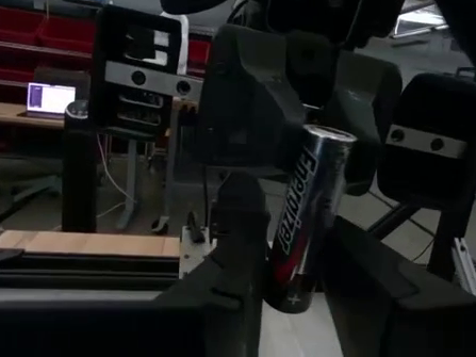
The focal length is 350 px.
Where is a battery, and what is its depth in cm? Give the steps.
Pixel: (315, 188)
Opposite edges: (281, 310), (332, 128)
Apparent size = sqrt((332 - 281)**2 + (310 - 128)**2) = 189 px
Real size ~ 5.0 cm
Distance = focal length * real size / apparent size = 350 * 5.0 / 189 = 9.3 cm
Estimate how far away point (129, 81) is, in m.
0.158
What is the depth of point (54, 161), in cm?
288.9
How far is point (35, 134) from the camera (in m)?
2.814
